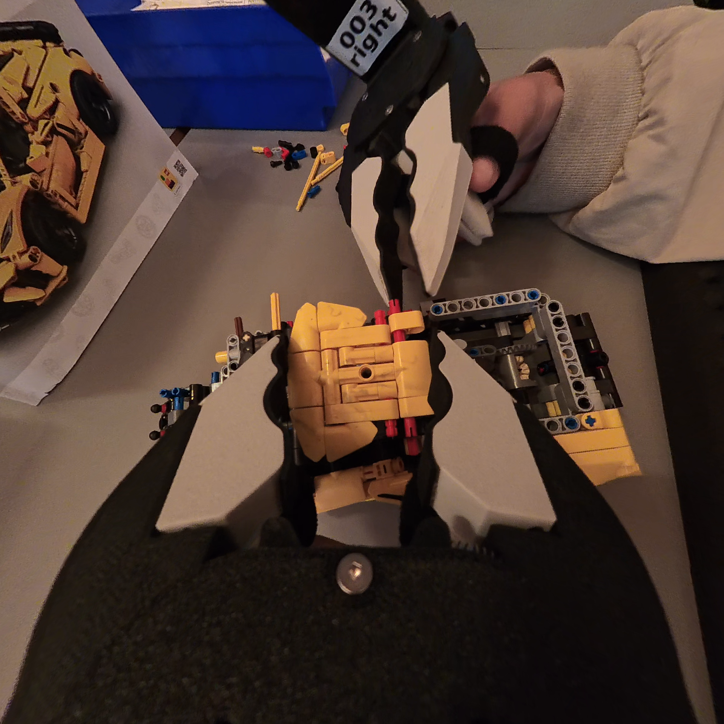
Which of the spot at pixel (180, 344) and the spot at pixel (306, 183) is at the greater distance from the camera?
The spot at pixel (306, 183)
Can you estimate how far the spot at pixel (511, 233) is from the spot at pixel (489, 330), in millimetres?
Approximately 134 mm
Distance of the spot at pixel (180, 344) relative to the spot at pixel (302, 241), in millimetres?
Approximately 137 mm
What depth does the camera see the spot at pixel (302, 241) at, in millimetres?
Approximately 277 mm
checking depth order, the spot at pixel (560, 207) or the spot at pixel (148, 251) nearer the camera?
The spot at pixel (560, 207)
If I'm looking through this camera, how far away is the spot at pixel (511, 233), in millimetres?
Approximately 257 mm
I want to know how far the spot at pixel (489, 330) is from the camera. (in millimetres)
Approximately 174 mm
